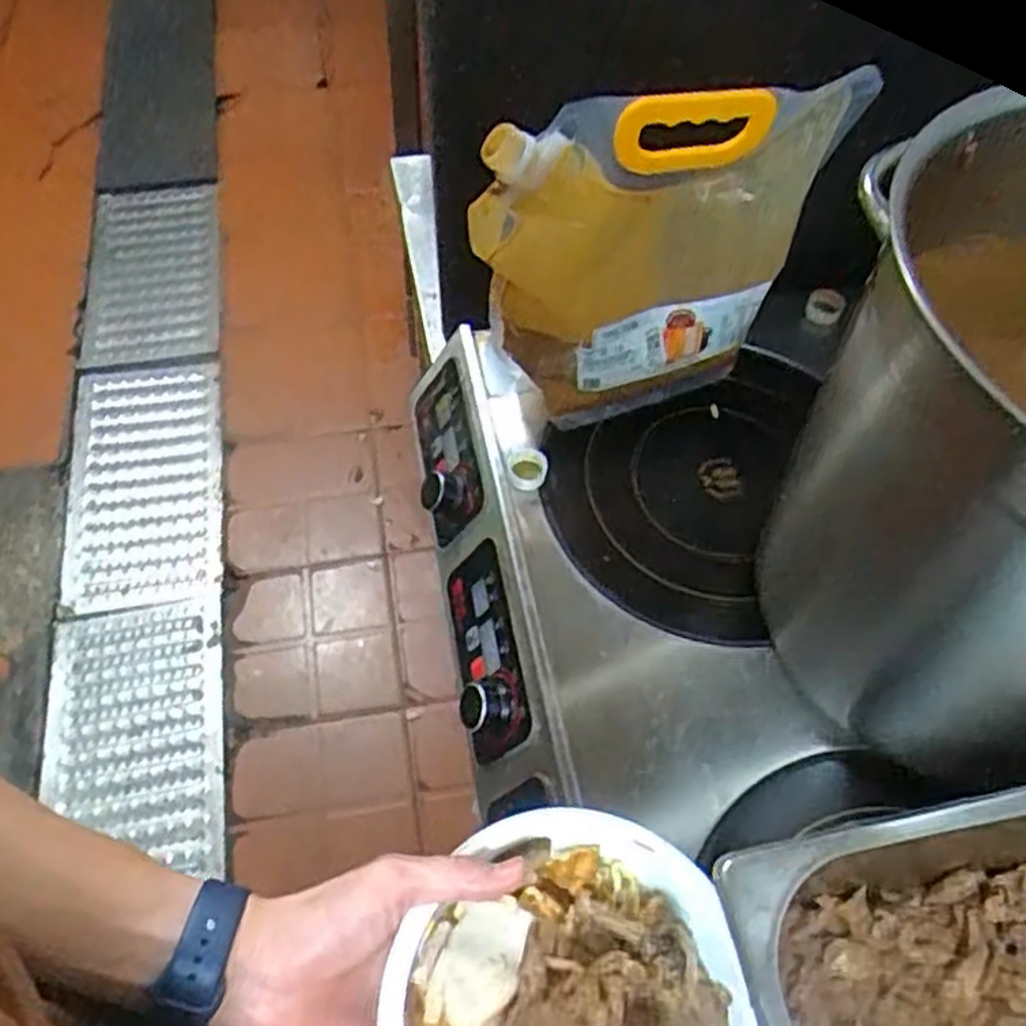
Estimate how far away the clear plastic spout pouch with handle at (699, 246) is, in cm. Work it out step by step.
Edge pixels: (481, 144), (840, 144)
True size ≈ 25.2 cm
Size in the image = 840 − 481 = 359 px
Focal length ≈ 870 px
Distance from the camera = focal length × true size ÷ size in the image = 870 × 25.2 ÷ 359 = 61.1 cm
